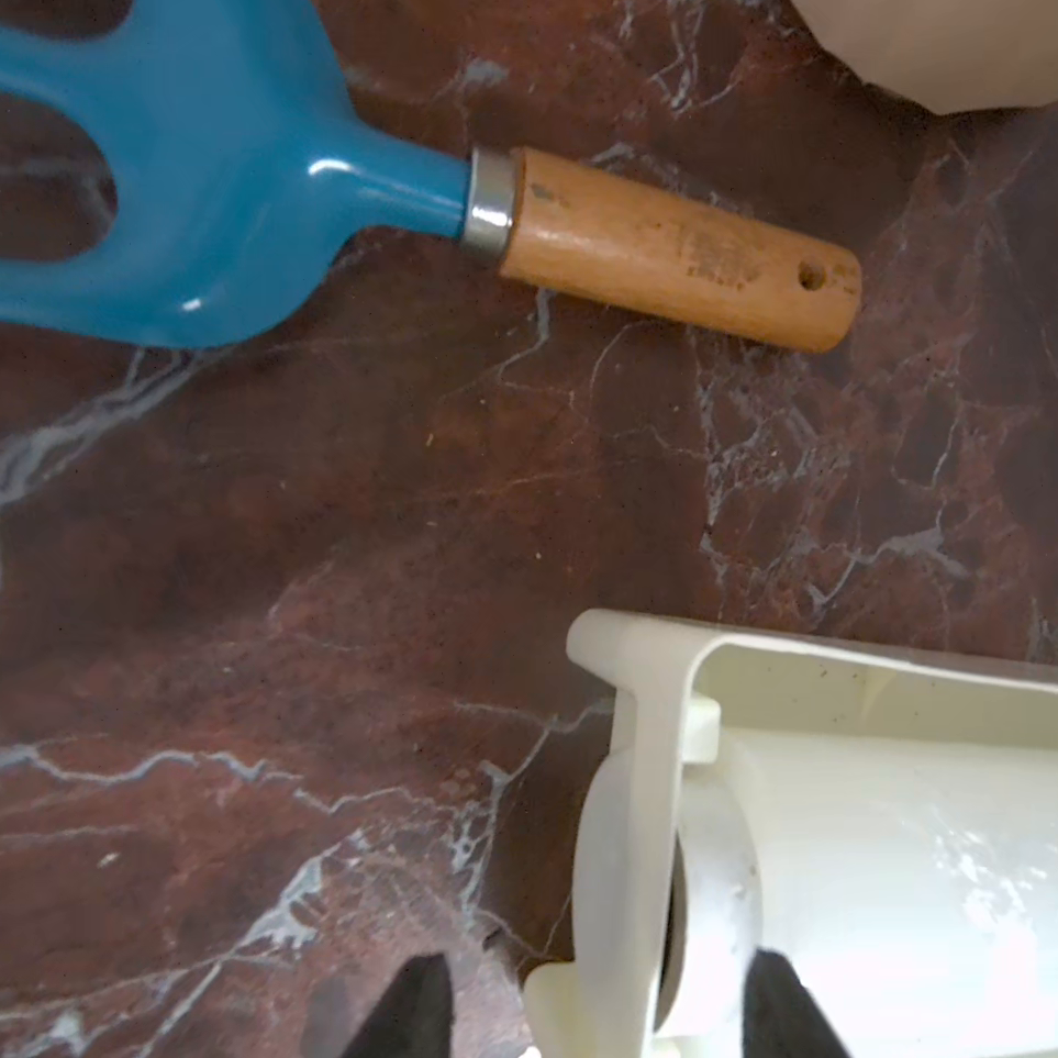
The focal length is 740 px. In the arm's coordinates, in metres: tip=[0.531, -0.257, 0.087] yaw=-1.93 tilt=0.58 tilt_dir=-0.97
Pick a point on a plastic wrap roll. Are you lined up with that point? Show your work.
Plastic wrap roll: pixel (1004, 901)
Where the gripper would land: (481, 823)
Gap right in the picture ≈ 0.077 m
Gap up in the picture ≈ -0.003 m
Picture right, in the arm's axes = (cos(yaw), sin(yaw)) = (cos(-1.93), sin(-1.93)) = (-0.352, -0.936)
Picture up, in the arm's axes = (-sin(yaw), cos(yaw)) = (0.936, -0.352)
Move = gap right × picture right + gap up × picture up = 0.077 × (-0.352, -0.936) + (-0.003) × (0.936, -0.352) = (-0.030, -0.071) m
Target = tip + move = (0.531, -0.257) + (-0.030, -0.071) = (0.501, -0.328) m
Distance to move = √((-0.030)² + (-0.071)²) = 0.077 m
Lined up (within 0.02 m)? 0.077 ≥ 0.02, so no
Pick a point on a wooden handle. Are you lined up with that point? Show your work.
Wooden handle: pixel (615, 242)
Where the gripper would land: (481, 823)
Gap right in the picture ≈ 0.021 m
Gap up in the picture ≈ 0.109 m
Picture right, in the arm's axes = (cos(yaw), sin(yaw)) = (cos(-1.93), sin(-1.93)) = (-0.352, -0.936)
Picture up, in the arm's axes = (-sin(yaw), cos(yaw)) = (0.936, -0.352)
Move = gap right × picture right + gap up × picture up = 0.021 × (-0.352, -0.936) + 0.109 × (0.936, -0.352) = (0.095, -0.058) m
Target = tip + move = (0.531, -0.257) + (0.095, -0.058) = (0.626, -0.315) m
Distance to move = √(0.095² + (-0.058)²) = 0.111 m
Lined up (within 0.02 m)? 0.111 ≥ 0.02, so no
